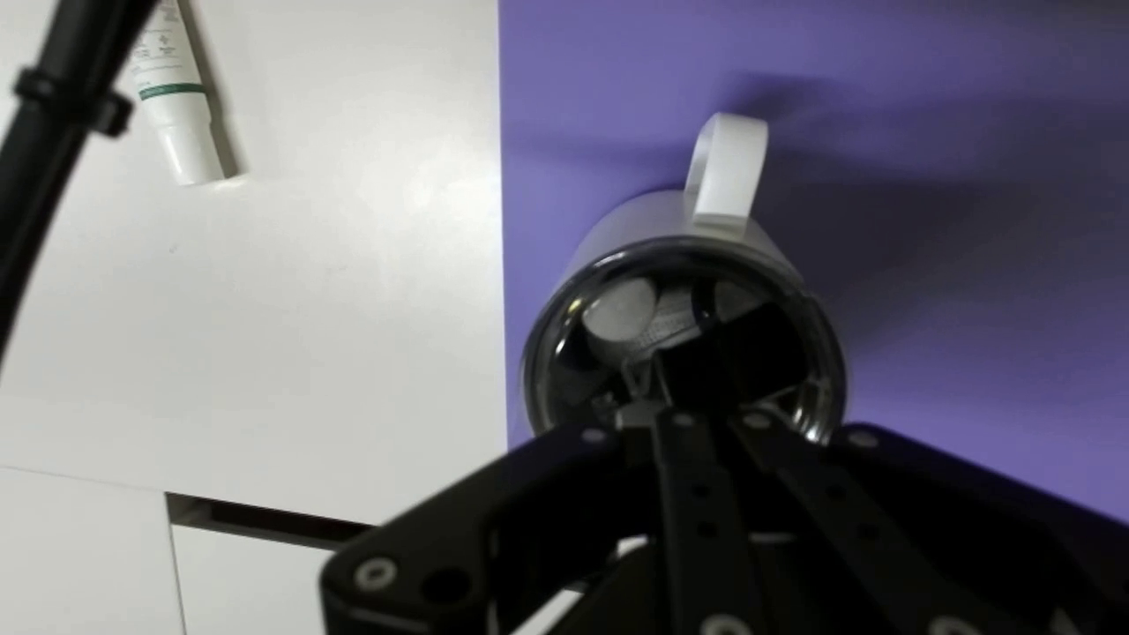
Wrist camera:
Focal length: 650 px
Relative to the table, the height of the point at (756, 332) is 4 inches.
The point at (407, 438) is 0 inches above the table.
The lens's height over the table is 10 inches.
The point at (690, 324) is 4 inches above the table.
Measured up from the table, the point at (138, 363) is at 0 inches.
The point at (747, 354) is 4 inches above the table.
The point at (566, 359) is 4 inches above the table.
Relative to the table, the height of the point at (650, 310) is 4 inches.
